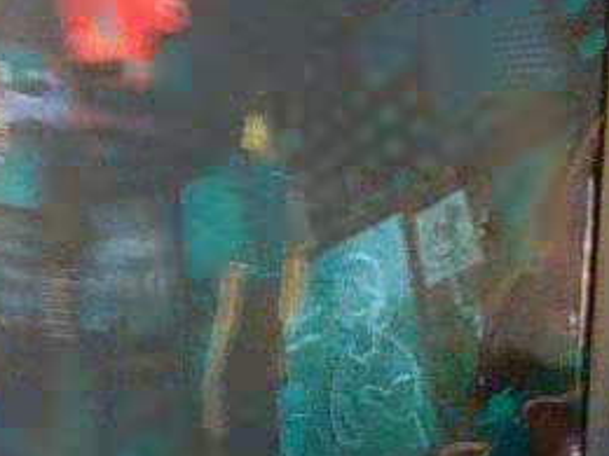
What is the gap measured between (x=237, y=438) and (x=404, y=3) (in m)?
0.052

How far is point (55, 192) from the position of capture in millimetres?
141

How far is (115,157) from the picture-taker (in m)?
0.130

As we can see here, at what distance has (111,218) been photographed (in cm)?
13.1

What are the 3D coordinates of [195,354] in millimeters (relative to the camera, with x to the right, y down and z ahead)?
(-14, 16, 117)

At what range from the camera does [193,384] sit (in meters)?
0.117

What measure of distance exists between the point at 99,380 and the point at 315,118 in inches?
2.21

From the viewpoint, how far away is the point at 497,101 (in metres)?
0.083

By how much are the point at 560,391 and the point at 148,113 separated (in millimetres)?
67

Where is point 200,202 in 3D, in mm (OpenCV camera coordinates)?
(-13, -3, 116)

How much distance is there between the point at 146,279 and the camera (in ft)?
0.410

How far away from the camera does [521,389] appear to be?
8.2 cm

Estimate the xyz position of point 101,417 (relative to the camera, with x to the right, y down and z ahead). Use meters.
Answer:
(-0.029, 0.028, 0.134)

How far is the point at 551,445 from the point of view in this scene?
80 mm

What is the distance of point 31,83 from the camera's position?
0.473ft

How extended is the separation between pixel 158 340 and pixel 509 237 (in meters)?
0.056

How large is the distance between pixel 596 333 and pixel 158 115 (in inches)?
2.57
